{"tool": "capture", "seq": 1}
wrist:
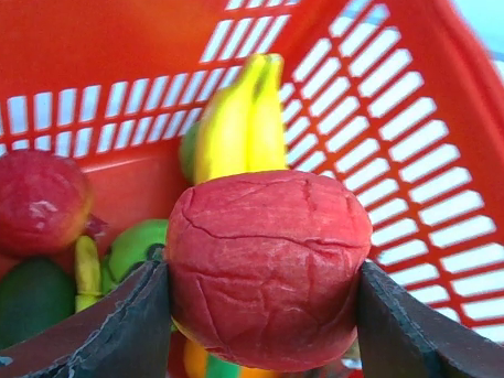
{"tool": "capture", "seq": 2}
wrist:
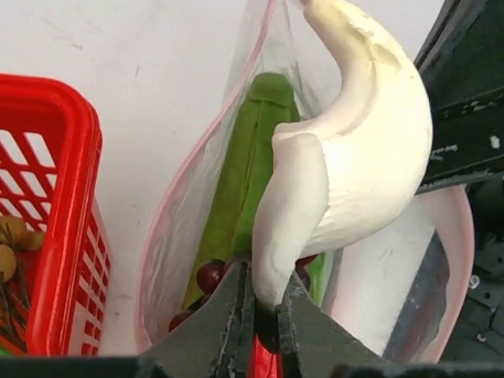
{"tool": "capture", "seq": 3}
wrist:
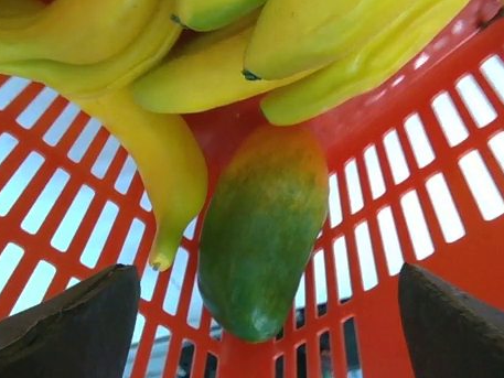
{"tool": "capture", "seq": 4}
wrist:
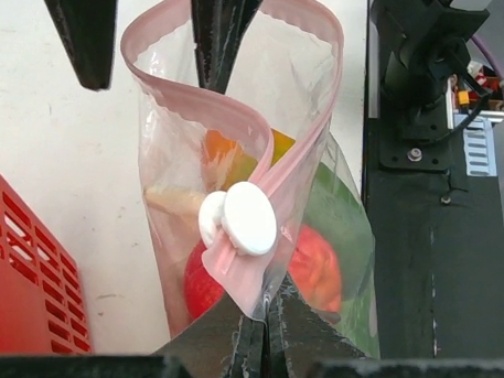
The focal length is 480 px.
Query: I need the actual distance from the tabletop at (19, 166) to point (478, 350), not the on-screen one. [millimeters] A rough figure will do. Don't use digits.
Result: four hundred ninety-one millimetres
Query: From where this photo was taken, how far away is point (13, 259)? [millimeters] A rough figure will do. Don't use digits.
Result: three hundred eleven millimetres
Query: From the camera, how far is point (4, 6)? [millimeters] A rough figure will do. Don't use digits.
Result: six hundred thirty-three millimetres
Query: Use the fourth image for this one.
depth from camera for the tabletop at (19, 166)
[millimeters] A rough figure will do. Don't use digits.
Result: five hundred twenty-three millimetres
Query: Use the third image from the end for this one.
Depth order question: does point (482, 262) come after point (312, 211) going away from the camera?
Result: yes
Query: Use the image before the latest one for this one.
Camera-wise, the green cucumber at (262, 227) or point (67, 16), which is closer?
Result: point (67, 16)
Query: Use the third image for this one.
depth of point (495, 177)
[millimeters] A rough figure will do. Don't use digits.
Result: one hundred ninety-five millimetres
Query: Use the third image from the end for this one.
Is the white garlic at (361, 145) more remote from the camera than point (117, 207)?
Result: no
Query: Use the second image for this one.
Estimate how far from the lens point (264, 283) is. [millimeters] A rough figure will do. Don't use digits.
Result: one hundred fifteen millimetres
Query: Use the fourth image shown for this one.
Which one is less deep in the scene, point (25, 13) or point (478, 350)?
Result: point (478, 350)
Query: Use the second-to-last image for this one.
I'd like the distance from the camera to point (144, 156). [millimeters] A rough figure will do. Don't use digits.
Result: two hundred forty-eight millimetres
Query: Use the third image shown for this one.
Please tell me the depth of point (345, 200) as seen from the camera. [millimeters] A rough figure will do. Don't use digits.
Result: two hundred fifty-eight millimetres
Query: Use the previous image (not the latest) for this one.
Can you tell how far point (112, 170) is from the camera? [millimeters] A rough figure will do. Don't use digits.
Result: two hundred fifty-five millimetres
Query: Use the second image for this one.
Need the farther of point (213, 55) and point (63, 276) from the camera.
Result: point (213, 55)
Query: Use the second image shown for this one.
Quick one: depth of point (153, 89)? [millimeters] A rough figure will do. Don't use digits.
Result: five hundred one millimetres
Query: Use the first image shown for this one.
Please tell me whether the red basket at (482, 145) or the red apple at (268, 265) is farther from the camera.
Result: the red basket
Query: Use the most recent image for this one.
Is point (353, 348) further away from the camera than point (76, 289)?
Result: no
